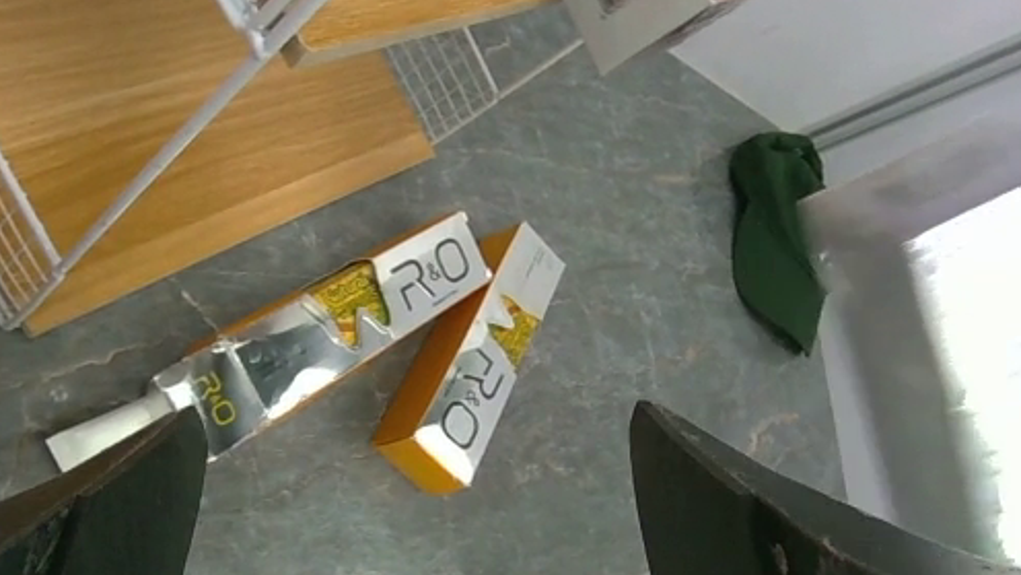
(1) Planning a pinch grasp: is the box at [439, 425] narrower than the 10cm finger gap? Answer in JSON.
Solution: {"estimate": true}
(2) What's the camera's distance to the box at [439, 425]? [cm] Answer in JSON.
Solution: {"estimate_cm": 44.8}
